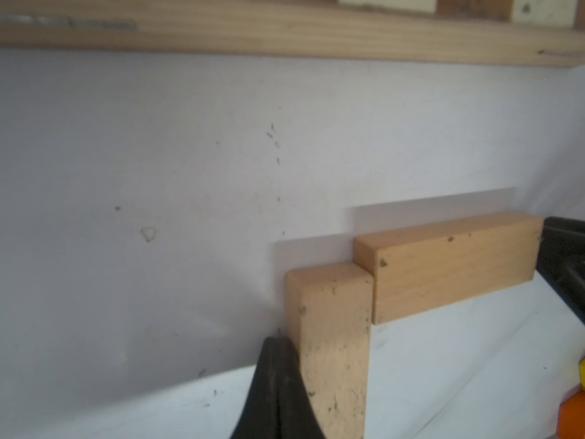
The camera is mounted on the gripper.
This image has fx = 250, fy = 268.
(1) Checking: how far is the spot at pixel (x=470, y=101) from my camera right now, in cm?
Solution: Maybe 10.4 centimeters.
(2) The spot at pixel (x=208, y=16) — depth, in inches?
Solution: Approximately 2.0 inches.
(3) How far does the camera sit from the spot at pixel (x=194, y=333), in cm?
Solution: 8.6 centimeters or so.
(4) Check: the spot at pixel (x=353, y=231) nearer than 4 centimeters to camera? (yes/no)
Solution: No.
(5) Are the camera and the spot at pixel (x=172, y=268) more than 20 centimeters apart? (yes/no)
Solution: No.
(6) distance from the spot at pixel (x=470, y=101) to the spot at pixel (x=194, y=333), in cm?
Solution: Close to 13.6 centimeters.
